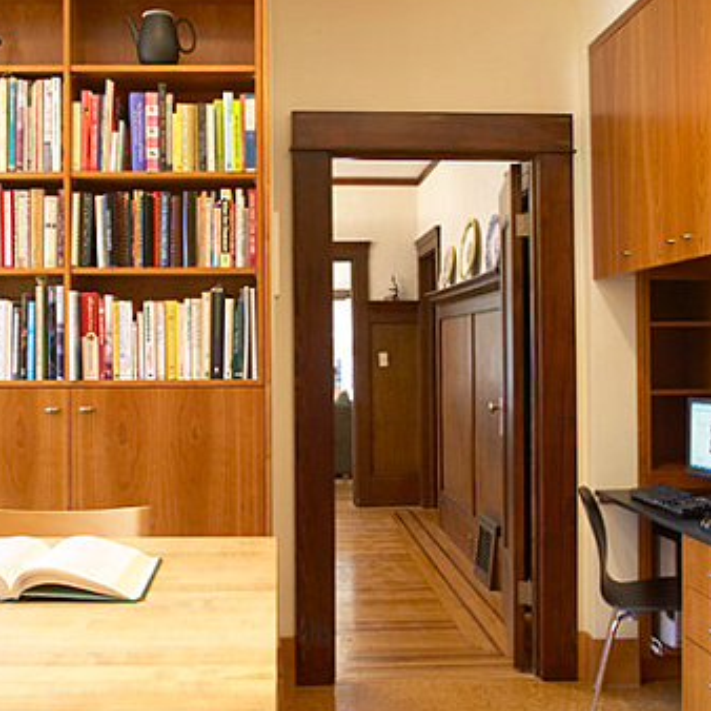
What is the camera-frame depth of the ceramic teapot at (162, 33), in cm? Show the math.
Opposite edges: (131, 36), (197, 36)
True size across the line of sight ≈ 22.0 cm
Size in the image = 197 − 131 = 66 px
Focal length ≈ 870 px
Depth = focal length × true size ÷ size in the image = 870 × 22.0 ÷ 66 = 290.0 cm
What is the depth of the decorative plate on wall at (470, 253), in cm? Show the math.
Opposite edges: (470, 218), (468, 279)
True size across the line of sight ≈ 38.0 cm
Size in the image = √((470 − 468)² + (279 − 218)²) = 61 px
Depth = focal length × true size ÷ size in the image = 870 × 38.0 ÷ 61 = 542.0 cm
